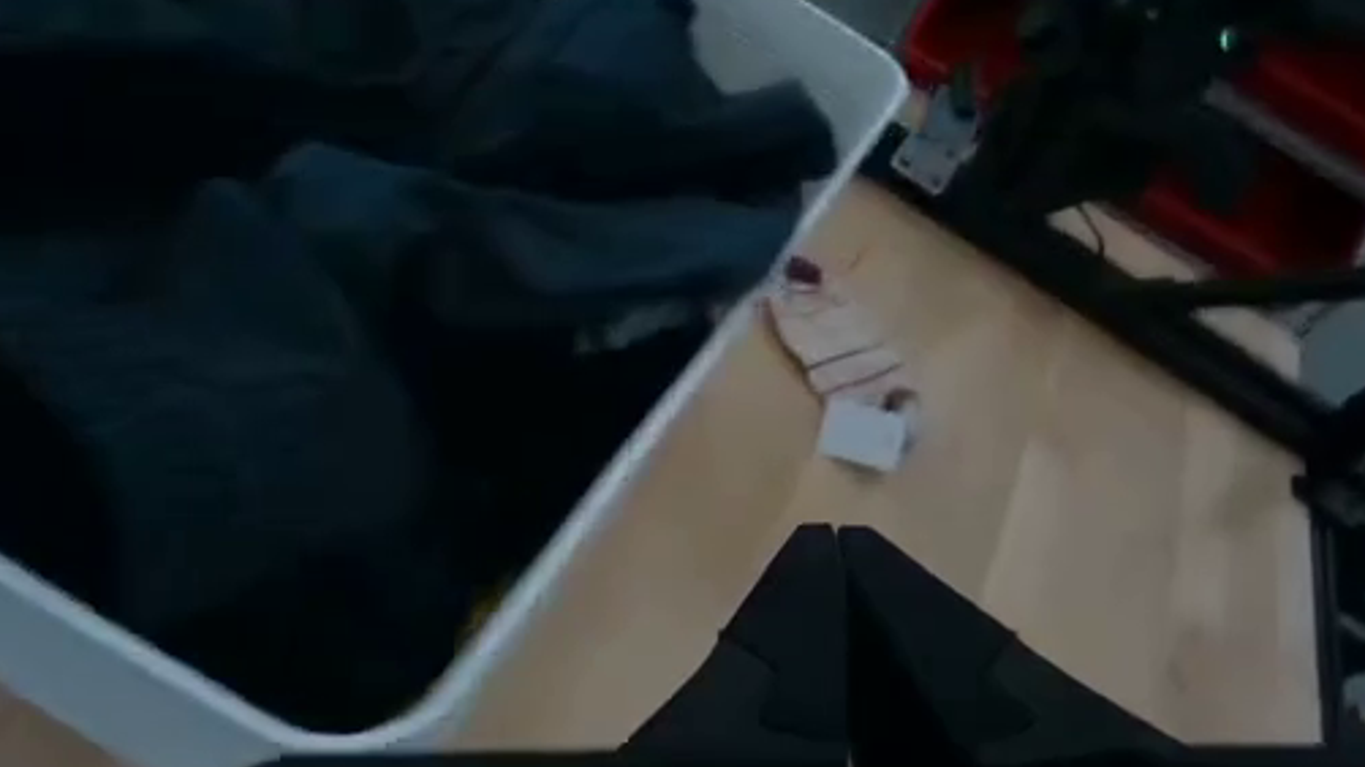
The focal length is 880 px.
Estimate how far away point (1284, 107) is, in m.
1.826
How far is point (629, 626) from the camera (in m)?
0.431
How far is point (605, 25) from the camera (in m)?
0.313
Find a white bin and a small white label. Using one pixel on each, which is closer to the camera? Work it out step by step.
White bin: at (150, 692), depth: about 16.8 cm
Small white label: at (863, 433), depth: about 54.5 cm
Depths: 16.8 < 54.5
Closer to the camera: white bin
